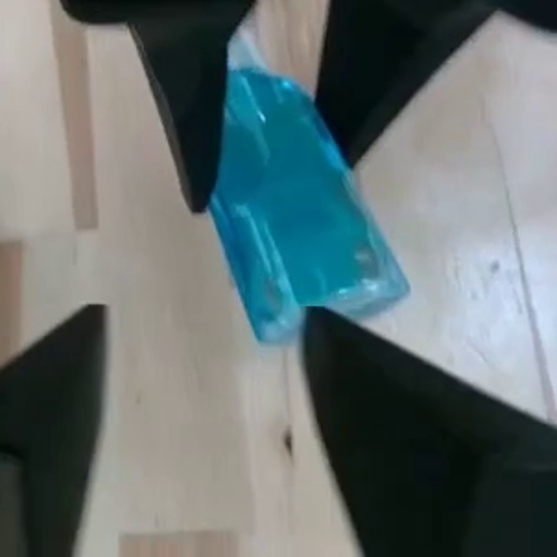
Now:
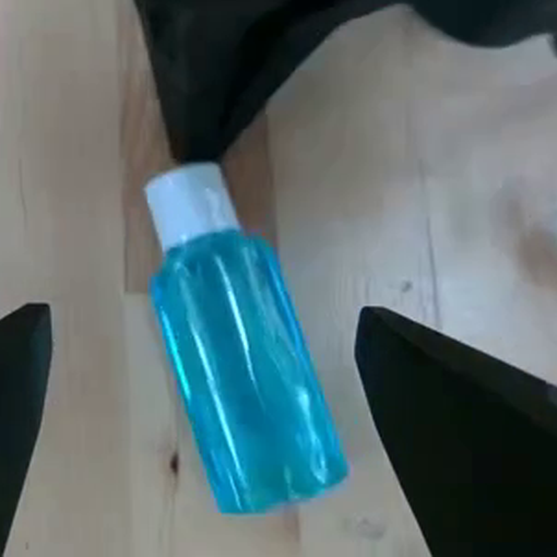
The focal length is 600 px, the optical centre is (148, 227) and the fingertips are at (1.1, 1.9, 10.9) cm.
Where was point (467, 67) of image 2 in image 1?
[543, 60]
